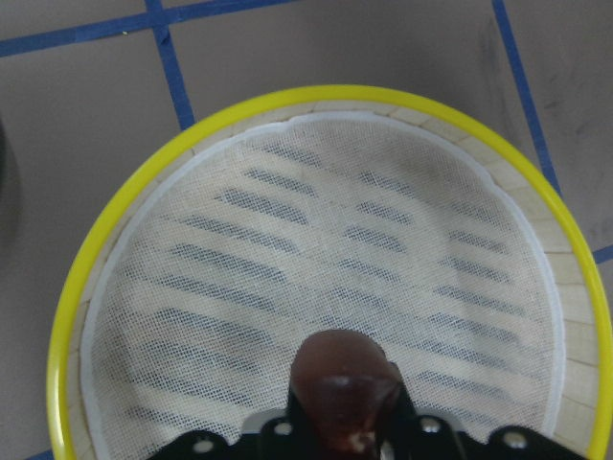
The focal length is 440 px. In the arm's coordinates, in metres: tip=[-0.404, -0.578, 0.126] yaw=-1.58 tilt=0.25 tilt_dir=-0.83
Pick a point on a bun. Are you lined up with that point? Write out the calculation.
Bun: at (344, 379)
Going straight down, the gripper lands at: (343, 390)
Offset right in the picture: about -0.008 m
Offset up in the picture: about 0.013 m
Picture right, in the arm's axes = (cos(yaw), sin(yaw)) = (cos(-1.58), sin(-1.58)) = (-0.009, -1.000)
Picture up, in the arm's axes = (-sin(yaw), cos(yaw)) = (1.000, -0.009)
Move = offset right * picture right + offset up * picture up = -0.008 * (-0.009, -1.000) + 0.013 * (1.000, -0.009) = (0.013, 0.008) m
Goal = tip + move = (-0.404, -0.578) + (0.013, 0.008) = (-0.391, -0.570) m
Length of the move = sqrt(0.013^2 + 0.008^2) = 0.015 m
Lined up (within 0.02 m)? 0.015 < 0.02, so yes
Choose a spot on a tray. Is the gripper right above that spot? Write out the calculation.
Tray: at (76, 307)
Going straight down, the gripper lands at: (343, 390)
Offset right in the picture: about -0.094 m
Offset up in the picture: about 0.031 m
Picture right, in the arm's axes = (cos(yaw), sin(yaw)) = (cos(-1.58), sin(-1.58)) = (-0.009, -1.000)
Picture up, in the arm's axes = (-sin(yaw), cos(yaw)) = (1.000, -0.009)
Move = offset right * picture right + offset up * picture up = -0.094 * (-0.009, -1.000) + 0.031 * (1.000, -0.009) = (0.032, 0.094) m
Goal = tip + move = (-0.404, -0.578) + (0.032, 0.094) = (-0.372, -0.484) m
Length of the move = sqrt(0.032^2 + 0.094^2) = 0.099 m
Lined up (within 0.02 m)? 0.099 >= 0.02, so no
